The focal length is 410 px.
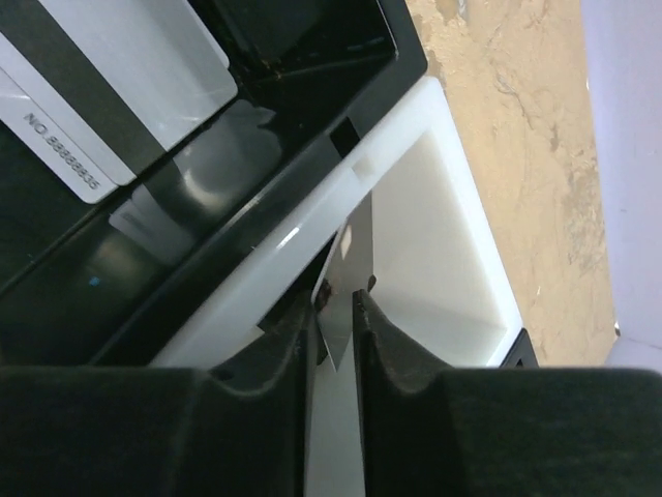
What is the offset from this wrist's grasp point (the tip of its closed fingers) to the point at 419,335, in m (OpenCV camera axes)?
(0.039, 0.022, 0.037)

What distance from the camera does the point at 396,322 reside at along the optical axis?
0.20 metres

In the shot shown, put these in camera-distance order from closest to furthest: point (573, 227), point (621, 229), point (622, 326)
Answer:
point (573, 227) < point (621, 229) < point (622, 326)

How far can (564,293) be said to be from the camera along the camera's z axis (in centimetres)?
41.4

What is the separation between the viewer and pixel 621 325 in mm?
584

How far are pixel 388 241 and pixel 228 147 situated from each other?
7.6cm

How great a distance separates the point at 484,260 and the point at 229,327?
96mm

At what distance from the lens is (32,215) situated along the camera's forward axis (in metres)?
0.12

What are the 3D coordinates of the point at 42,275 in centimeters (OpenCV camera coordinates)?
(-8.6, 0.6, 11.7)

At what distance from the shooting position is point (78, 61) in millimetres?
112

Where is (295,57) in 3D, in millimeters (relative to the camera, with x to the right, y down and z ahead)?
(-13, -60, 123)

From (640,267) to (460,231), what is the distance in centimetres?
48.5

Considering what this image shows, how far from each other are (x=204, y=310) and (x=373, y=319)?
4.8cm

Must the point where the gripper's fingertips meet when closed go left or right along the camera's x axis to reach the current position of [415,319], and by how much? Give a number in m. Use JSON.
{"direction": "right", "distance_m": 0.038}

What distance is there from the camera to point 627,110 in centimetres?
36.8

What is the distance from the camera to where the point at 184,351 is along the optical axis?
0.08 m

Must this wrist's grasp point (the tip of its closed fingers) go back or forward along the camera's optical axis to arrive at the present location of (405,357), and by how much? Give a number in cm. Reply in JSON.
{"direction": "back", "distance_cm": 6.5}

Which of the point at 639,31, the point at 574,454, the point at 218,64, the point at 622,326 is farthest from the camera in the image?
the point at 622,326

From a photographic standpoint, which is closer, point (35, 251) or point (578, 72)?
point (35, 251)

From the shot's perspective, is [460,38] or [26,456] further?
[460,38]

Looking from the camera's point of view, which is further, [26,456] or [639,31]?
[639,31]

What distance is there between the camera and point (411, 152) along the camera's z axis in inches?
4.68

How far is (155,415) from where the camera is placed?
3.2cm

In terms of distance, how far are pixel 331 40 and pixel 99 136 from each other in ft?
0.24

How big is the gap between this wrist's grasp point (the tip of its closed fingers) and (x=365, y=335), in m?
0.05

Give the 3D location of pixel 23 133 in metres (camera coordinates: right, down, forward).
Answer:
(-0.085, -0.033, 0.109)
